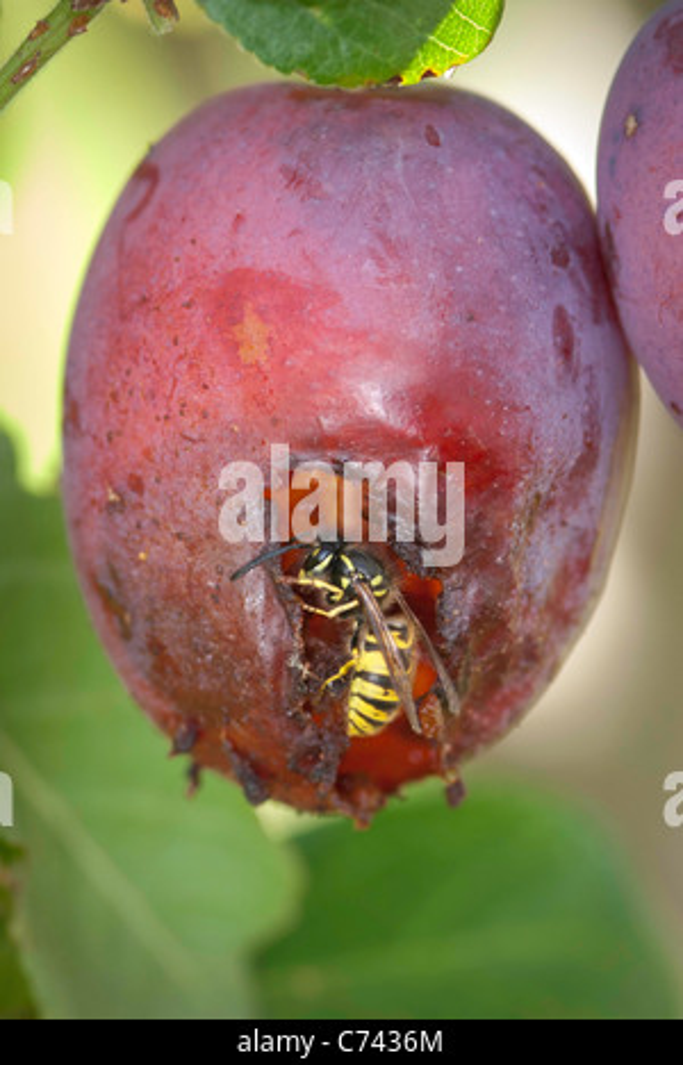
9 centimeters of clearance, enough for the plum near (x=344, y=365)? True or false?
True
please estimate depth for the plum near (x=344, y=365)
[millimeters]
Roughly 137 millimeters
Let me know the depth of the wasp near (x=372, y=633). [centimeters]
Roughly 14.2 centimeters
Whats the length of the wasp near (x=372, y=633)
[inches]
Roughly 0.6 inches
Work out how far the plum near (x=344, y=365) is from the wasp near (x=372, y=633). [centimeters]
Roughly 1.8 centimeters
